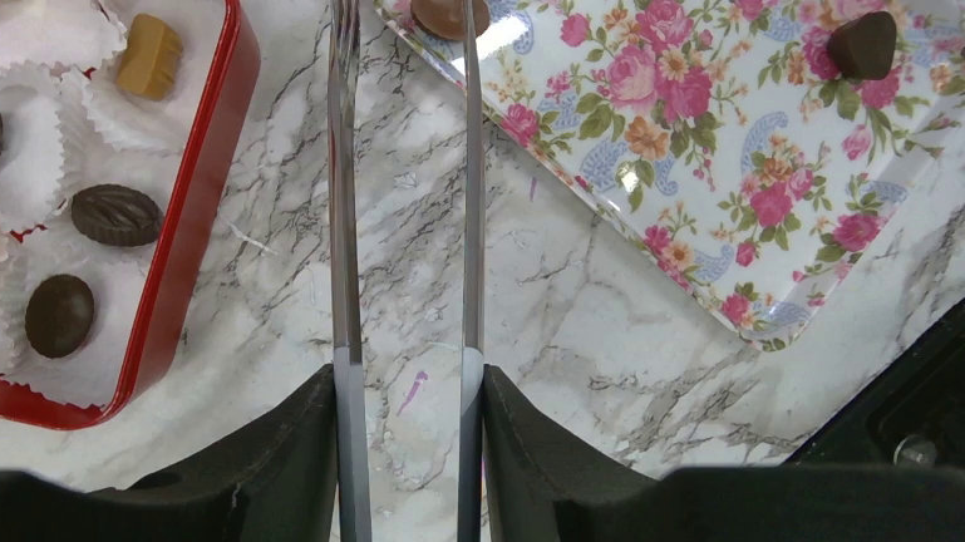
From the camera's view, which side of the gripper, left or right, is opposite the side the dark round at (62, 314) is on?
right

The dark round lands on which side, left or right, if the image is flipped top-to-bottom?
left

